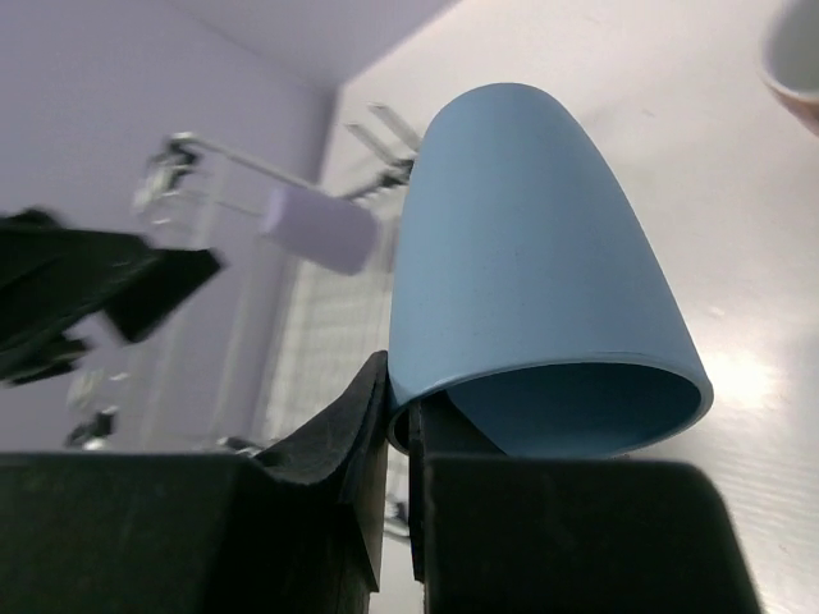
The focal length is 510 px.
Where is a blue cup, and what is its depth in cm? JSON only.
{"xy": [535, 312], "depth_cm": 10.2}
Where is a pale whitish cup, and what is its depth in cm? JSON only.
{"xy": [791, 39], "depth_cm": 23.0}
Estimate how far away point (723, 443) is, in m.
0.275
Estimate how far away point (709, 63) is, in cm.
34.0
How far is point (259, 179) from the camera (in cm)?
80.7
